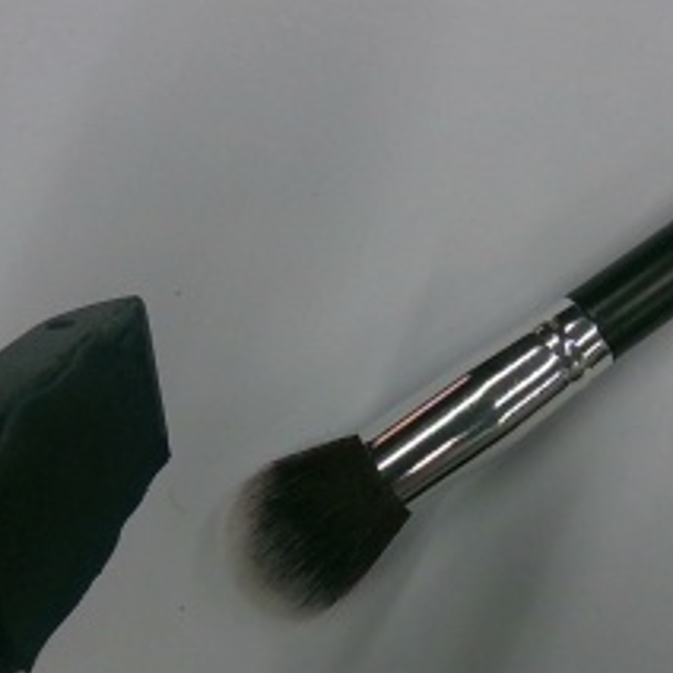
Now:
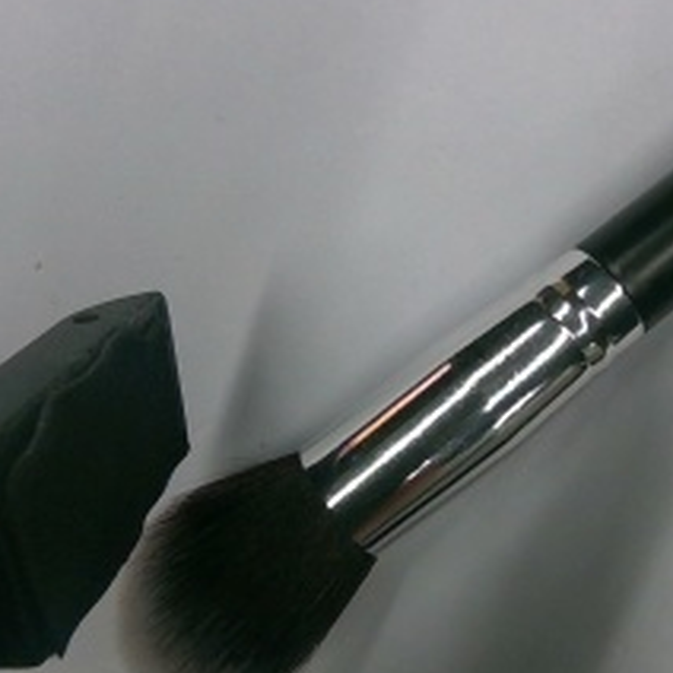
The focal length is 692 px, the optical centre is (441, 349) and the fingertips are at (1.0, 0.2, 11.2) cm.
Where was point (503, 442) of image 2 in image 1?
[505, 433]
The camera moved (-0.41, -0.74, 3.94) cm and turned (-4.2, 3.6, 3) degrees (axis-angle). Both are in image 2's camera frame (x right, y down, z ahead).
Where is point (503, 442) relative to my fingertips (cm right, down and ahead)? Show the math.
Same point in image 1: (505, 433)
Lens distortion: small
Without the rotation = (505, 433) rotated by (4.2, -3.6, -3) degrees = (464, 379)
Shift in y = 379 − 442 = -63 px
Pixels from centre = 379 − 349 = 30 px
Depth = (focal length × move down − pixels from centre × move ahead) ÷ shift = (692 × (-0.74) − 30 × 3.94) ÷ (-63) = (-512.08 − 118.2) ÷ (-63) = -630.28 ÷ (-63) = 10.0 cm
Right of the camera = (x − centre x) × depth ÷ focal length = (503 − 441) × 10.0 ÷ 692 = 0.9 cm
Down from the camera = (y − centre y) × depth ÷ focal length = (442 − 349) × 10.0 ÷ 692 = 1.3 cm
Offset = (right, down, depth) − fingertips = (0.9, 1.3, 10.0) − (1.0, 0.2, 11.2) = (-0.1, 1.1, -1.2) cm
Is that point where the fingertips would close? yes
